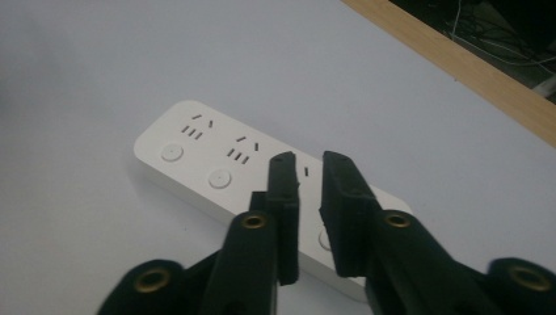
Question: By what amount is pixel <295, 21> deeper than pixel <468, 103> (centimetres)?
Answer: 6.8

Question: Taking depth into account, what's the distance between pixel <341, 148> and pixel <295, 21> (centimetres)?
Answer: 20.3

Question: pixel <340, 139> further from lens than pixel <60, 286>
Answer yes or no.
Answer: yes

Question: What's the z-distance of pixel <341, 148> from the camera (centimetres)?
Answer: 25.6

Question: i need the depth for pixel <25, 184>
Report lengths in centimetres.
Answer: 21.7

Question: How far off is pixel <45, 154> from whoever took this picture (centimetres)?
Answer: 23.4

